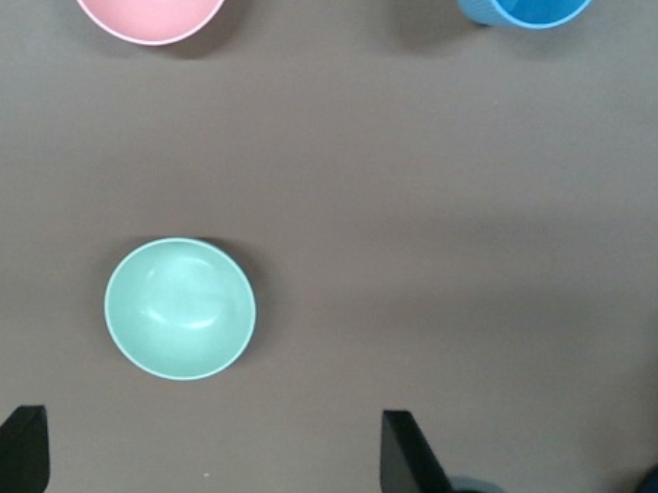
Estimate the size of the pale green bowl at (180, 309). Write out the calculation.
Real size ~ 13.7 cm
Edge pixels: (105, 309), (254, 309)
Size in pixels = 254 - 105 = 149 px
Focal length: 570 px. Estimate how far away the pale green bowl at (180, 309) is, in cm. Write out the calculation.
Distance = focal length * real size / size in pixels = 570 * 13.7 / 149 = 52.4 cm
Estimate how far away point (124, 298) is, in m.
0.534
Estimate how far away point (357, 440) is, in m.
0.592
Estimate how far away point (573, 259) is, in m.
0.540
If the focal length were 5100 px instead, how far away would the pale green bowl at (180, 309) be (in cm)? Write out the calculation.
Distance = focal length * real size / size in pixels = 5100 * 13.7 / 149 = 468.9 cm
